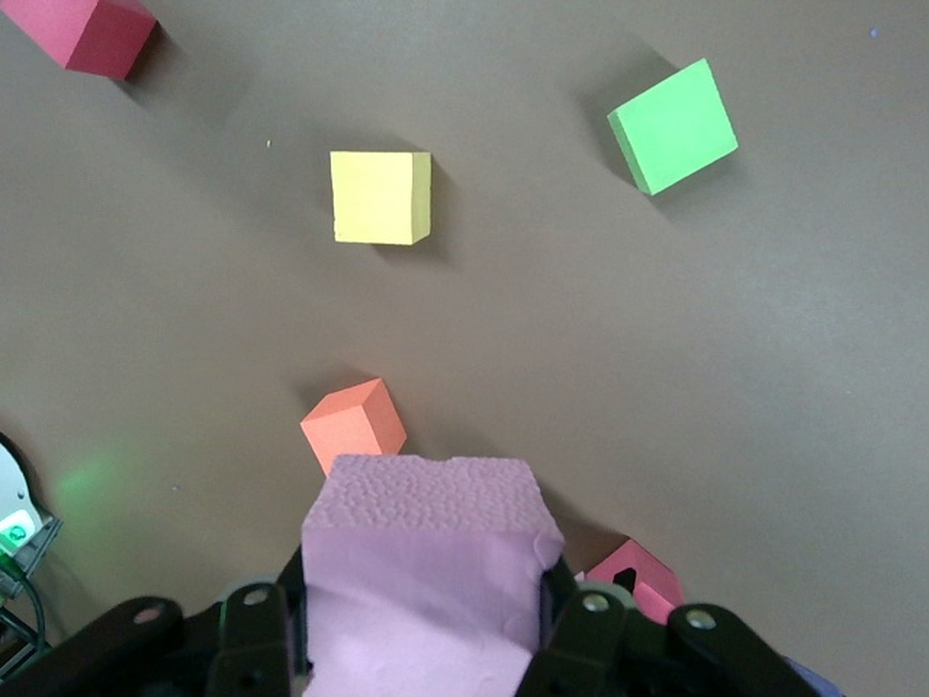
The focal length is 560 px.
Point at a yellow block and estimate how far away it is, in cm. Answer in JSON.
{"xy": [379, 188], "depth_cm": 39.8}
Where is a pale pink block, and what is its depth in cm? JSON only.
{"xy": [427, 555], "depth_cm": 12.2}
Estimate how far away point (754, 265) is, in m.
0.431
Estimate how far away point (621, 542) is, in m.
0.527
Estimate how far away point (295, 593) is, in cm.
12.3
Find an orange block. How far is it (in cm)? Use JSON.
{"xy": [356, 421], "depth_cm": 46.3}
